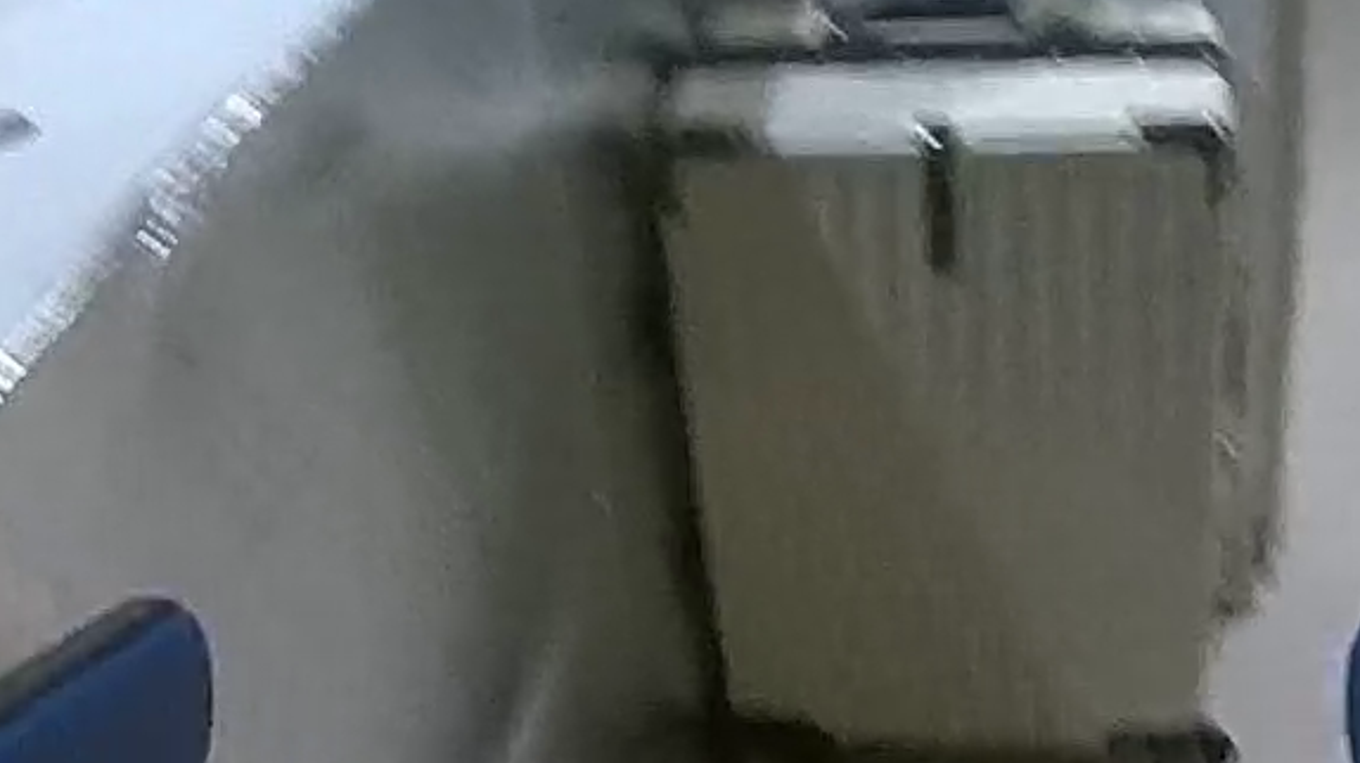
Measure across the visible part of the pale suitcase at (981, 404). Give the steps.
Physical size ≈ 33.5 cm
Endpoints: (687, 406), (1227, 403)
Size in pixels = √((1227 − 687)² + (406 − 403)²) = 540 px
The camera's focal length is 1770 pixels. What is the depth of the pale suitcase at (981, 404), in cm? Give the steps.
Distance from the camera = focal length × physical size / size in pixels = 1770 × 33.5 / 540 = 109.8 cm
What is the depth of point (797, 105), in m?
1.05
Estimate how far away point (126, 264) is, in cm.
47.8
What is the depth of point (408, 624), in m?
0.68
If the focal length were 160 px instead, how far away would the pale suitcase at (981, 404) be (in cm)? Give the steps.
Distance from the camera = focal length × physical size / size in pixels = 160 × 33.5 / 540 = 9.9 cm
